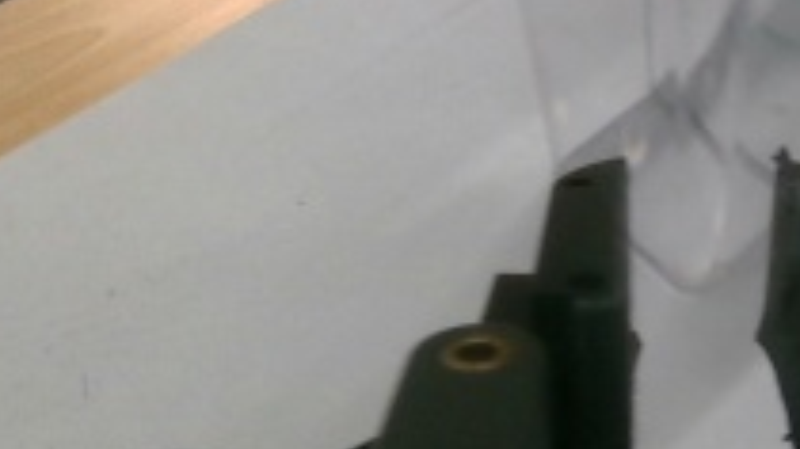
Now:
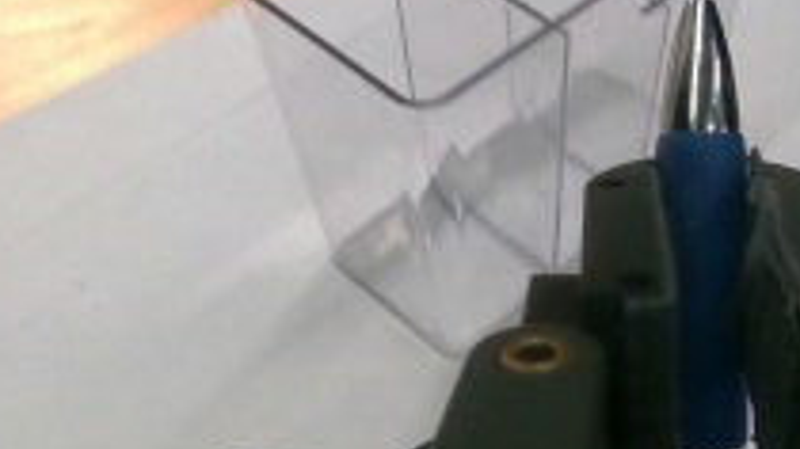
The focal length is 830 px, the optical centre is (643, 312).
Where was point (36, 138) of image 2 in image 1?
[255, 47]
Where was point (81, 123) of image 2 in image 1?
[298, 30]
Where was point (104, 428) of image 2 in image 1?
[327, 352]
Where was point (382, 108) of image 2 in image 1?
out of view
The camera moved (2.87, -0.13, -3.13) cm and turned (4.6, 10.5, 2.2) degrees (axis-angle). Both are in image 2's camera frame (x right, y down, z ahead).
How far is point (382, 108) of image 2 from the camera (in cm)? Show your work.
Same point in image 1: out of view, so can't triangulate
Estimated depth ≈ 16.8 cm
